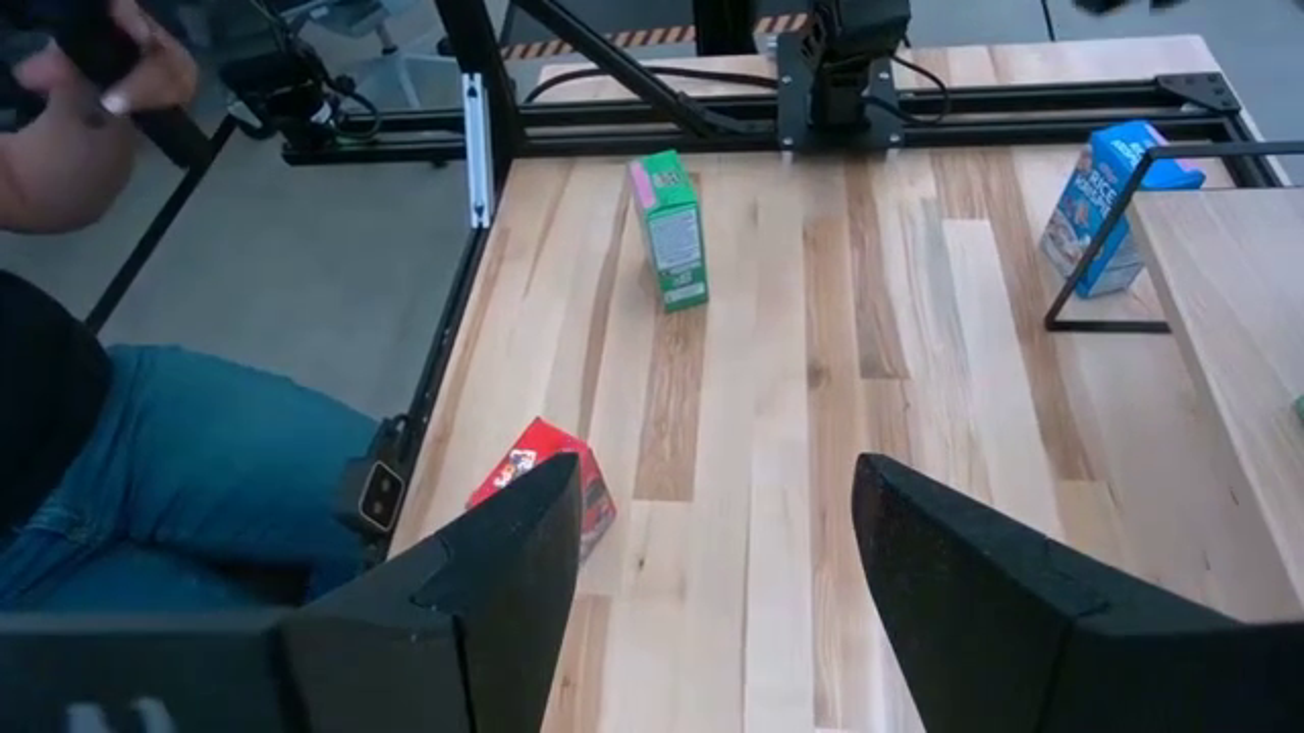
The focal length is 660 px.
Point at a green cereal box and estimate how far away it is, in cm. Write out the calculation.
Location: (659, 176)
Opposite edges: (654, 156), (693, 304)
Span in the image = sqrt((693 - 654)^2 + (304 - 156)^2) = 153 px
True span ≈ 13.3 cm
Depth = focal length * true span / span in the image = 660 * 13.3 / 153 = 57.4 cm
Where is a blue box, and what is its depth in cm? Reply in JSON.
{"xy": [1115, 149], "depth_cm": 49.4}
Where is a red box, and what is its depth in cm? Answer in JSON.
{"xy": [536, 440], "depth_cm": 40.8}
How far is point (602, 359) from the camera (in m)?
0.588
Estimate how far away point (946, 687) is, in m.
0.079
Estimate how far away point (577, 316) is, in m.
0.618
